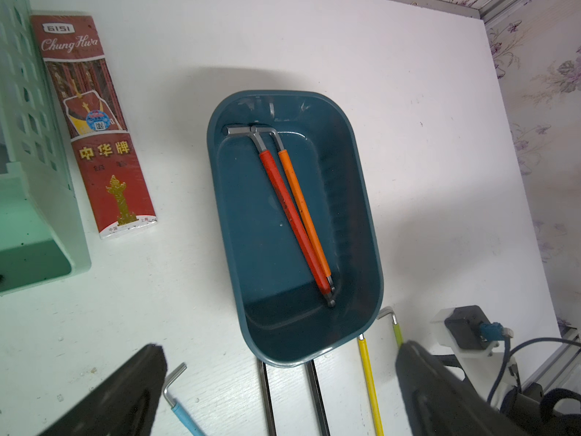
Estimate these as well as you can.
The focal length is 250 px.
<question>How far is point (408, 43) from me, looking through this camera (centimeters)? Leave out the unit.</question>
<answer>45.2</answer>
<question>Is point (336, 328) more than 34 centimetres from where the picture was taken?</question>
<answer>Nope.</answer>
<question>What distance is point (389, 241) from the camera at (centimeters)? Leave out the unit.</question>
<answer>38.1</answer>
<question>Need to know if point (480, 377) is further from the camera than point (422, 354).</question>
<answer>Yep.</answer>
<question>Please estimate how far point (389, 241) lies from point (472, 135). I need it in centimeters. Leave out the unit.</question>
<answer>31.7</answer>
